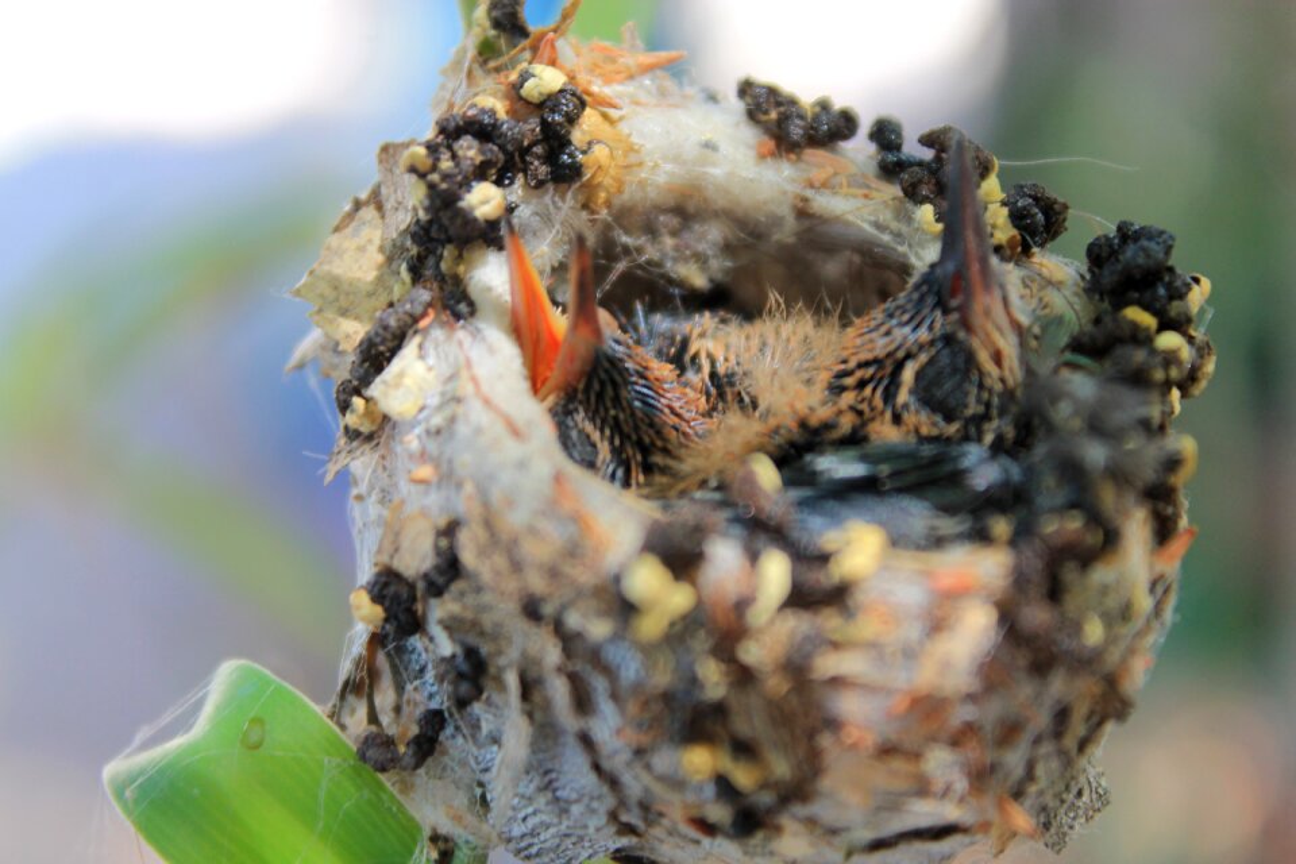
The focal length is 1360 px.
The nestling with dark beak at pixel column 934, row 342 sits 6.7 cm from the camera.
Relative to the camera, the spot at column 786, row 428 sits at a depth of 6.7 cm.
The spot at column 731, row 269 sits 8.5 cm from the camera.
The spot at column 492, row 544 and the nestling with dark beak at pixel column 934, row 342 are 2.4 cm apart.
Of the spot at column 492, row 544 and the spot at column 695, row 141, nearest the camera position is the spot at column 492, row 544.
Going straight from the spot at column 731, row 269 to the spot at column 695, row 141 covers 0.9 cm.
